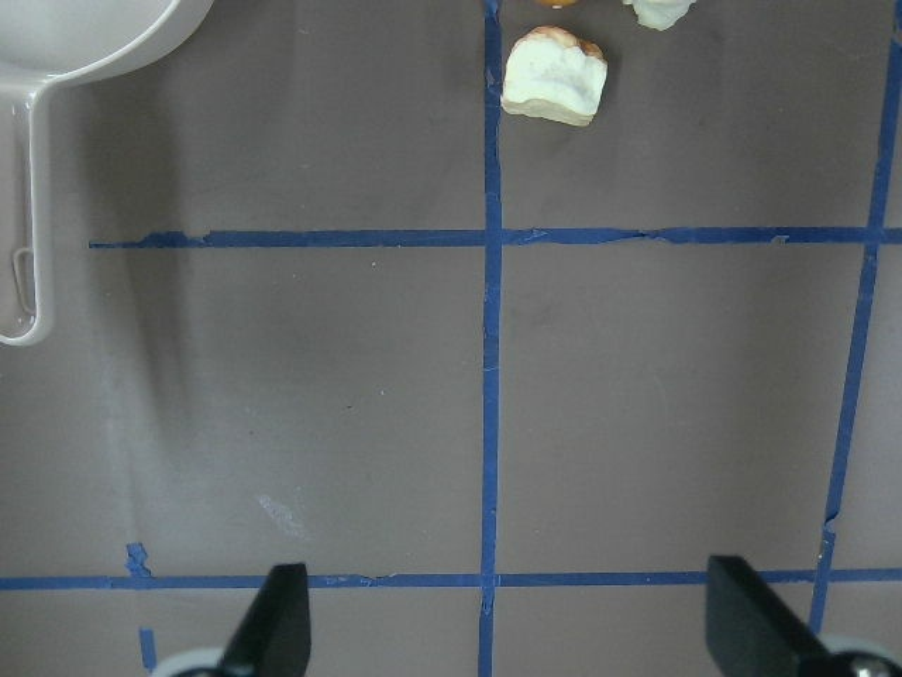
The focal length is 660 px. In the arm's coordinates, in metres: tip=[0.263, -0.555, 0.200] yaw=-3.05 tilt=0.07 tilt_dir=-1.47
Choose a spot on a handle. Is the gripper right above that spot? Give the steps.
Handle: at (26, 310)
Where the gripper would land: (476, 424)
Gap right in the picture ≈ -0.254 m
Gap up in the picture ≈ 0.073 m
Picture right, in the arm's axes = (cos(yaw), sin(yaw)) = (cos(-3.05), sin(-3.05)) = (-0.996, -0.091)
Picture up, in the arm's axes = (-sin(yaw), cos(yaw)) = (0.091, -0.996)
Move = gap right · picture right + gap up · picture up = -0.254 · (-0.996, -0.091) + 0.073 · (0.091, -0.996) = (0.260, -0.050) m
New position = tip + move = (0.263, -0.555) + (0.260, -0.050) = (0.523, -0.605) m
Distance to move = √(0.260² + (-0.050)²) = 0.265 m
Lined up (within 0.02 m)? 0.265 ≥ 0.02, so no
